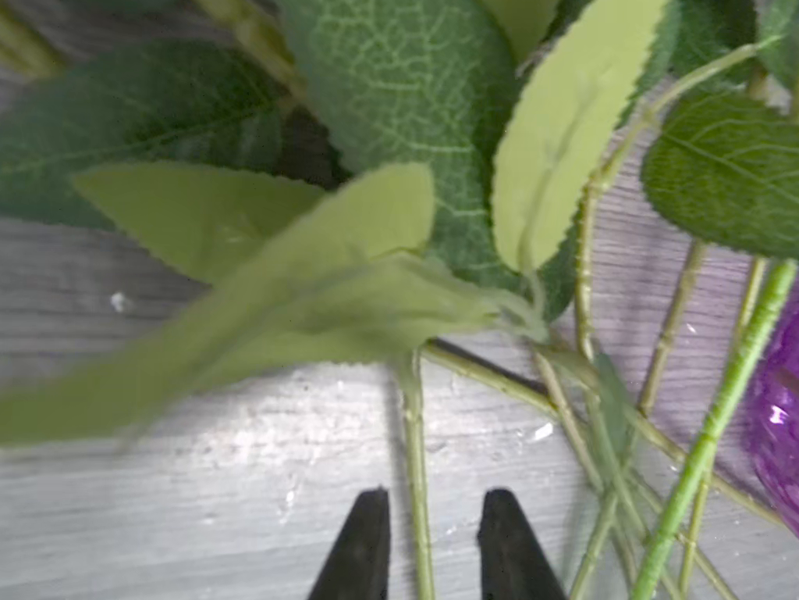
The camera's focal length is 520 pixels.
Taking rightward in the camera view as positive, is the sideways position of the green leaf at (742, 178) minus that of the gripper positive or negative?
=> positive
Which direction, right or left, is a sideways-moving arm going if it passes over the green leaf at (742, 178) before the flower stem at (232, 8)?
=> left
